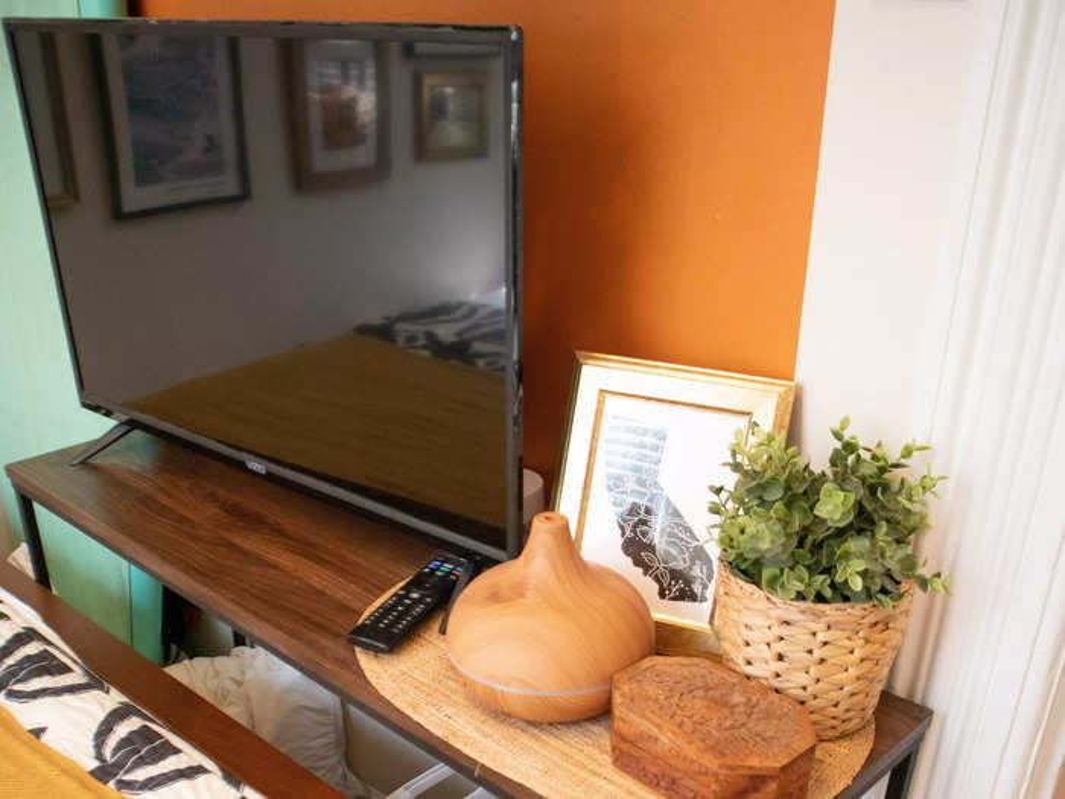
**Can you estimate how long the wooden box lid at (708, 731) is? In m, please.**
0.15m.

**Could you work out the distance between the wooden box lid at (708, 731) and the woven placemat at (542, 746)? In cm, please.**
14cm.

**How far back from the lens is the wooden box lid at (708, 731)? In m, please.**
0.94m.

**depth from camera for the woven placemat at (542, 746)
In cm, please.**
102cm.

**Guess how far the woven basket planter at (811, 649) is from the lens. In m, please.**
0.98m.

